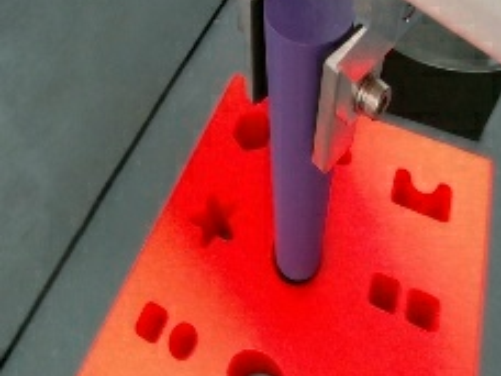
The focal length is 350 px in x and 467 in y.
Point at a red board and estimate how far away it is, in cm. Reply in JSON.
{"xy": [385, 339], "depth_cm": 21.6}
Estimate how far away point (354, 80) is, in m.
0.11
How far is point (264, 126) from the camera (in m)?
0.31
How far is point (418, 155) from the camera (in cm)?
27.5
